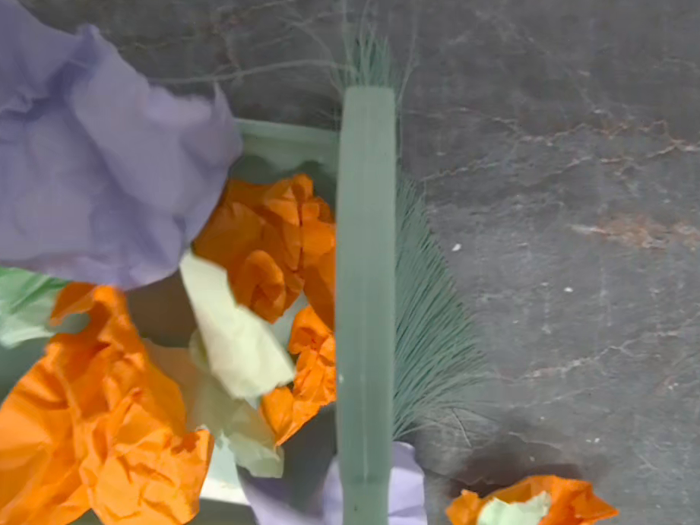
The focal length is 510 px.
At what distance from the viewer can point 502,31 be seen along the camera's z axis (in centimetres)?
17.7

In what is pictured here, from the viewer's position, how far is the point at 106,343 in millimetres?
147

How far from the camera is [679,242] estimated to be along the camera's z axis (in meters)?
0.192

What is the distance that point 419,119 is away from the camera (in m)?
0.179

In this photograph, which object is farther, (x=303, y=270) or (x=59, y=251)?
(x=303, y=270)

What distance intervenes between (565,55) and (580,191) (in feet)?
0.142

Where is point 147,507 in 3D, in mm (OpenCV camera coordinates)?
(-58, 67, 142)

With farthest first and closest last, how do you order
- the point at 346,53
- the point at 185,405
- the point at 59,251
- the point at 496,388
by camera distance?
the point at 496,388
the point at 346,53
the point at 185,405
the point at 59,251

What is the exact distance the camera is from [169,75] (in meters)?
0.171

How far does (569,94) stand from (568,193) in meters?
0.031

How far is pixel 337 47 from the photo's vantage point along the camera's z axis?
174 mm

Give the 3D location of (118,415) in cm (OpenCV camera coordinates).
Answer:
(-6.4, 4.0, 13.9)

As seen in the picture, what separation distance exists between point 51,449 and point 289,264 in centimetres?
8.6

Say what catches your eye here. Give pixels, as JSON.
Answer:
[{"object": "brush", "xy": [364, 260]}]

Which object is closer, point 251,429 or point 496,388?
point 251,429

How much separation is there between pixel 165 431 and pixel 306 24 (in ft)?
0.408

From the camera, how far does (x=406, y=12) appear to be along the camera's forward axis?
17.4cm

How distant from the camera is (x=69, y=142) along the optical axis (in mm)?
118
